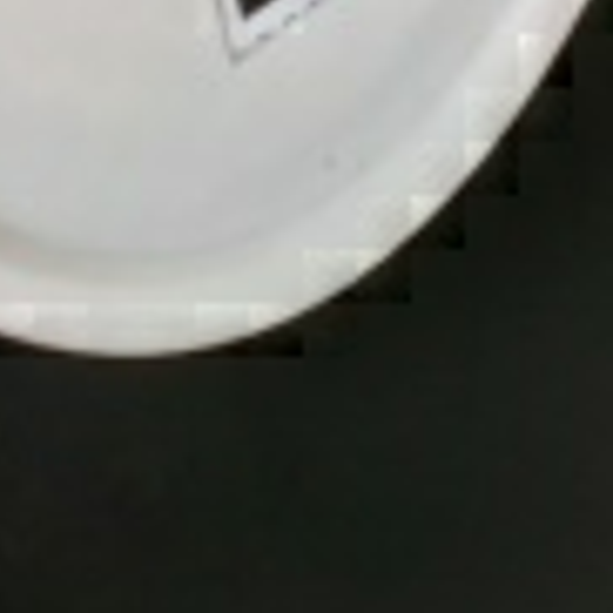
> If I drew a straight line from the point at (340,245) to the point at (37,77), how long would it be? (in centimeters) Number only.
5.6
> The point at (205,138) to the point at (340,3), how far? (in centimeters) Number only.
2.7
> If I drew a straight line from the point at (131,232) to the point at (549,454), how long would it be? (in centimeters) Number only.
8.1
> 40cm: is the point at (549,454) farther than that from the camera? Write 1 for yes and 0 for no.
0
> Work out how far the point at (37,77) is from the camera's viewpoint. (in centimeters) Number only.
18.9
